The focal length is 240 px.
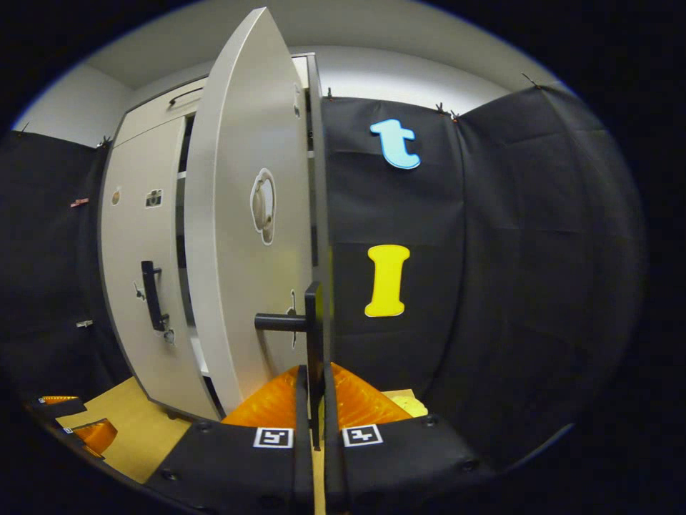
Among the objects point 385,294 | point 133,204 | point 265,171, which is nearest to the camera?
point 265,171

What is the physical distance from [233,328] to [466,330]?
2.394ft

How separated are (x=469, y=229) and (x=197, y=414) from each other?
0.860m

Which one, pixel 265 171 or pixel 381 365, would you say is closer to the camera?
pixel 265 171

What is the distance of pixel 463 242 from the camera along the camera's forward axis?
62.6cm

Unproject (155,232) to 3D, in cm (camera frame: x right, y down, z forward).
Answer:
(-23.8, -3.9, 21.9)

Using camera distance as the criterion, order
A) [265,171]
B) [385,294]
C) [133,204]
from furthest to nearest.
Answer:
[385,294], [133,204], [265,171]

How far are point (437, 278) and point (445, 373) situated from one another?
1.276ft

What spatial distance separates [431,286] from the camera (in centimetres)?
60.8

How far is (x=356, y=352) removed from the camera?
563 millimetres

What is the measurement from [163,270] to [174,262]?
0.072 ft

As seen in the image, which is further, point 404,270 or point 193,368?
point 404,270

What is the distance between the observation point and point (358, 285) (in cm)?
56.0

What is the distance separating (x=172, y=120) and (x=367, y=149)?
489mm

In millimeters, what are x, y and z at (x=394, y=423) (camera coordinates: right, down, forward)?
(23, 71, 64)

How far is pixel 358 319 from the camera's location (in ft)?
1.844

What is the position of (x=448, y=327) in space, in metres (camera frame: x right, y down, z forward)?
(0.334, 0.237, 0.626)

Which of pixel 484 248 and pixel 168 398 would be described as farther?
pixel 484 248

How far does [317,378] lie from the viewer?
4.32 inches

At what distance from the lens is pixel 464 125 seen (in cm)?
61.8

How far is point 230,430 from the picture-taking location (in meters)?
0.052

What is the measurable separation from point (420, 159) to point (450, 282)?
41.6cm

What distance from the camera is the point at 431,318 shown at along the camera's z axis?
612 mm
